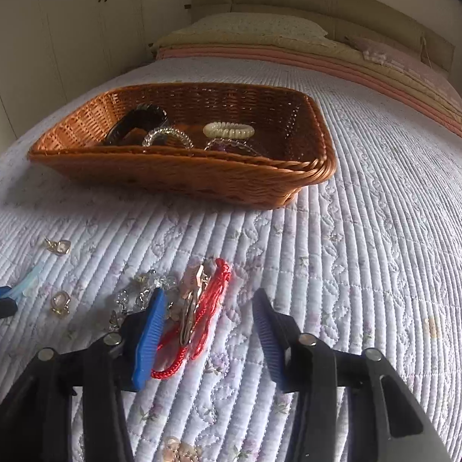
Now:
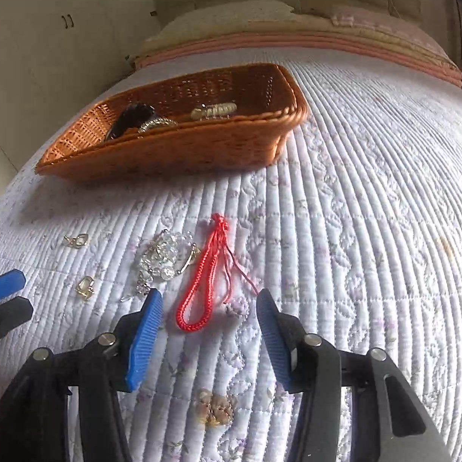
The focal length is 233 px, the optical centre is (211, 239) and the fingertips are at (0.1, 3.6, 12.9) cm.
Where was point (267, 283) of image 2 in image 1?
[252, 343]
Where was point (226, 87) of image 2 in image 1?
[247, 106]
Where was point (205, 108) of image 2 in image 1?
[221, 126]
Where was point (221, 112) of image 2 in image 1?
[237, 136]
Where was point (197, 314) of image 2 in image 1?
[176, 362]
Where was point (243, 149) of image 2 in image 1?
[255, 190]
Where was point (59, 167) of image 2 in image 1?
[53, 160]
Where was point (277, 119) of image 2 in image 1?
[303, 171]
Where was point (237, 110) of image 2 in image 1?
[255, 135]
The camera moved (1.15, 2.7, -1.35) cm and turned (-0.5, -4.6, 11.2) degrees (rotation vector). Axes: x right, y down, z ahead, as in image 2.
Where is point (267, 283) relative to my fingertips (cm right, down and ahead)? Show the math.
Same point in image 1: (252, 343)
Lens distortion: too large to triangulate
Depth by eye ≈ 13.9 cm
Right of the camera ≈ 3.5 cm
Down from the camera ≈ 2.7 cm
From the fingertips = (right, down, depth) - fingertips = (3.5, 2.7, 13.9) - (0.1, 3.6, 12.9) = (3.4, -0.9, 1.0) cm
Between the fingers? maybe
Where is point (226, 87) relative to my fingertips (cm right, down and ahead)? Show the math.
Same point in image 1: (247, 106)
Lens distortion: too large to triangulate
Depth by eye ≈ 25.7 cm
Right of the camera ≈ 2.0 cm
Down from the camera ≈ -19.8 cm
From the fingertips = (right, down, depth) - fingertips = (2.0, -19.8, 25.7) - (0.1, 3.6, 12.9) = (1.9, -23.4, 12.8) cm
Between the fingers? no
